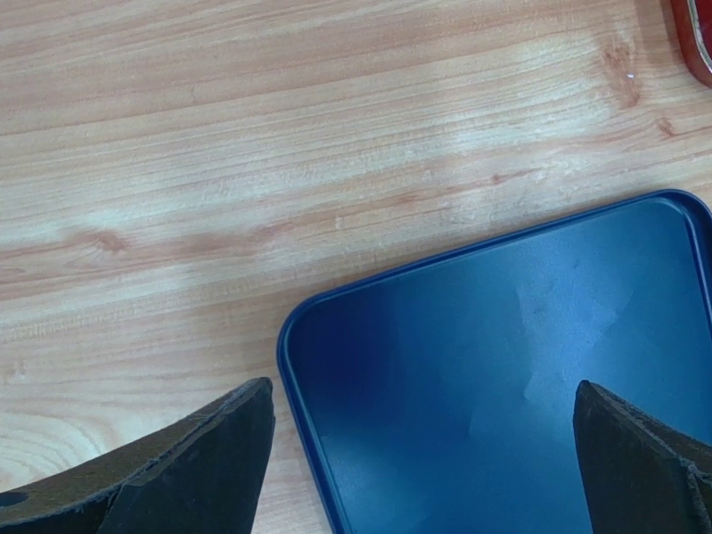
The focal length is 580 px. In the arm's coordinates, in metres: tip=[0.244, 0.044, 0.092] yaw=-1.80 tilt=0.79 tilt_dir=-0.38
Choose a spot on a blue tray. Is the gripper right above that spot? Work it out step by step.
Blue tray: at (439, 355)
Where the gripper would land: (394, 352)
Offset right in the image ≈ 0.019 m
Offset up in the image ≈ -0.001 m
Image right, in the arm's axes = (cos(yaw), sin(yaw)) = (cos(-1.80), sin(-1.80)) = (-0.227, -0.974)
Image up, in the arm's axes = (-sin(yaw), cos(yaw)) = (0.974, -0.227)
Move = offset right * image right + offset up * image up = 0.019 * (-0.227, -0.974) + (-0.001) * (0.974, -0.227) = (-0.005, -0.018) m
New position = tip + move = (0.244, 0.044) + (-0.005, -0.018) = (0.239, 0.026) m
Length of the move = sqrt((-0.005)^2 + (-0.018)^2) = 0.019 m
Lined up (within 0.02 m)? 0.019 < 0.02, so yes
